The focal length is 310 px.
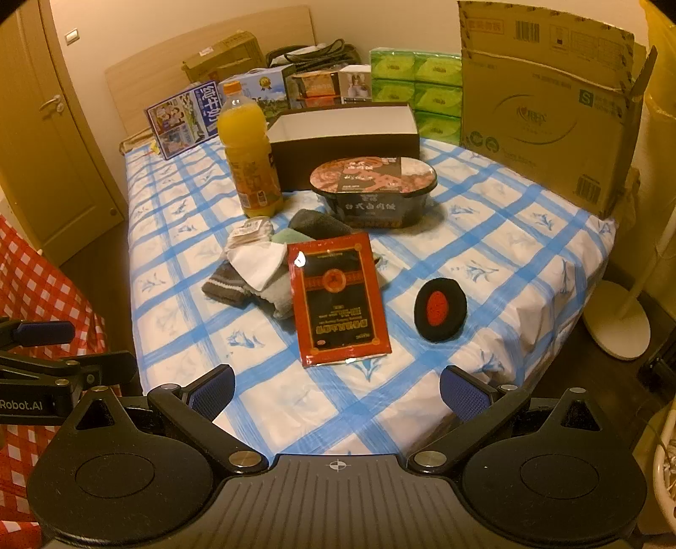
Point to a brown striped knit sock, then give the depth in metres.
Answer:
(226, 285), 0.465 metres

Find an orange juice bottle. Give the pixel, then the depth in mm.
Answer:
(249, 152), 506 mm

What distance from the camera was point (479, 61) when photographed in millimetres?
509

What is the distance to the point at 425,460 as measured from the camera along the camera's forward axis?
0.06 m

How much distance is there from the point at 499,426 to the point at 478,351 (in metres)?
0.32

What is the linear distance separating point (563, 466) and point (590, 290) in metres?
0.60

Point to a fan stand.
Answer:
(617, 321)

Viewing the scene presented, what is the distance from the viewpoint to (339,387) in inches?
13.84

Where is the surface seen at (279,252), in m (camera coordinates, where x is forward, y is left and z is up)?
(0.417, 0.078, 0.053)

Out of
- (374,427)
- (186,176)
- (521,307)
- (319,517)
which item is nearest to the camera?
(319,517)

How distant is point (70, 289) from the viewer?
0.69 metres

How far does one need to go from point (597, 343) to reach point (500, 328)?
76.3cm

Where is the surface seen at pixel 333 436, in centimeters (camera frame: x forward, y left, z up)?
(31.3, 0.4, -15.4)

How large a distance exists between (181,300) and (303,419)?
29.6 centimetres

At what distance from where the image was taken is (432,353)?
14.37 inches

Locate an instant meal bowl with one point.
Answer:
(372, 190)

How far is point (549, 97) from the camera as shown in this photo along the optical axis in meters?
0.43

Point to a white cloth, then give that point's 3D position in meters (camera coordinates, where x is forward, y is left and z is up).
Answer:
[257,262], at (0.413, 0.106, 0.040)

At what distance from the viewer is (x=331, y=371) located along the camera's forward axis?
0.37 m

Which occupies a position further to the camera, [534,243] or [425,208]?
[425,208]

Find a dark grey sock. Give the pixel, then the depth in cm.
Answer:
(319, 224), 47.5 cm

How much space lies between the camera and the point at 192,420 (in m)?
0.07

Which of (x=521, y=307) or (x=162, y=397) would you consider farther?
(x=521, y=307)
